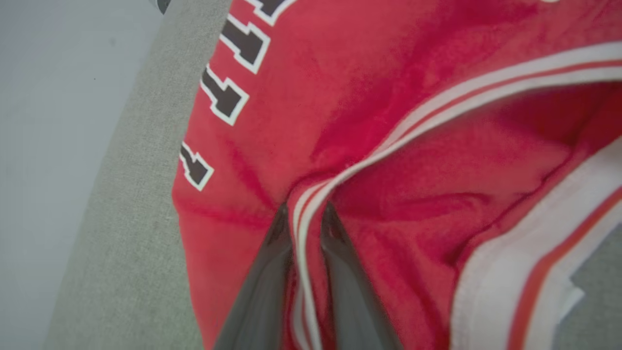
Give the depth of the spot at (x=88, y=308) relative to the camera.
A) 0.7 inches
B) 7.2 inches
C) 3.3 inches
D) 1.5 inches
B
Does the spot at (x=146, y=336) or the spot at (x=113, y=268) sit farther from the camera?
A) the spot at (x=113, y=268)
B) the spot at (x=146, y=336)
A
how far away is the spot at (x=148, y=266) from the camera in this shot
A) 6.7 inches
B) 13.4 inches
A
